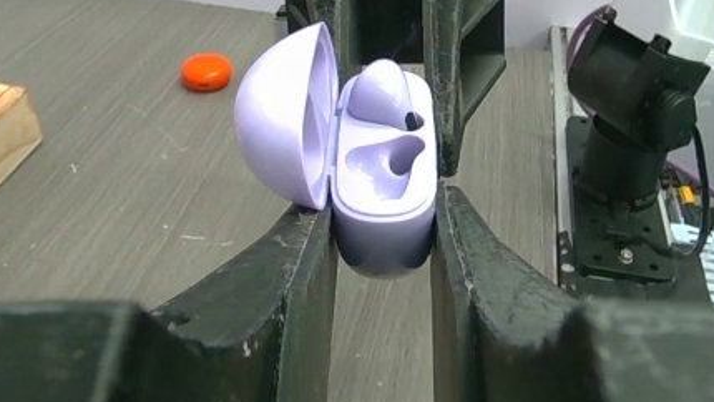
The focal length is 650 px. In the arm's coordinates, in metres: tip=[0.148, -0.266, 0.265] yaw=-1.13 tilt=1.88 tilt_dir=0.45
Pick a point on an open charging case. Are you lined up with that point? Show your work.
Open charging case: at (379, 168)
Going straight down, the gripper lands at: (377, 195)
Offset right in the picture ≈ 0.000 m
Offset up in the picture ≈ -0.013 m (measured in the arm's xy plane; from this camera angle, the point appears above the landing spot)
Picture right, in the arm's axes = (cos(yaw), sin(yaw)) = (cos(-1.13), sin(-1.13)) = (0.427, -0.904)
Picture up, in the arm's axes = (-sin(yaw), cos(yaw)) = (0.904, 0.427)
Move = offset right * picture right + offset up * picture up = 0.000 * (0.427, -0.904) + (-0.013) * (0.904, 0.427) = (-0.012, -0.006) m
Goal = tip + move = (0.148, -0.266) + (-0.012, -0.006) = (0.136, -0.272) m
Length of the move = sqrt((-0.012)^2 + (-0.006)^2) = 0.013 m
Lined up (within 0.02 m)? 0.013 < 0.02, so yes
